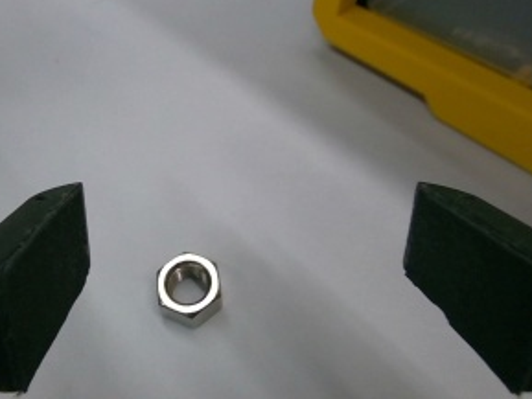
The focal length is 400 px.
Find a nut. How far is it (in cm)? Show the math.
Pixel: (188, 265)
Edge pixels: (185, 254), (192, 326)
Size in pixels = √((192 − 185)² + (326 − 254)²) = 72 px
Physical size ≈ 2.3 cm
Depth = focal length × physical size ÷ size in pixels = 400 × 2.3 ÷ 72 = 12.8 cm
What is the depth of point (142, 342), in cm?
13.0
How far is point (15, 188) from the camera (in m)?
0.17
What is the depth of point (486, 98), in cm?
15.9
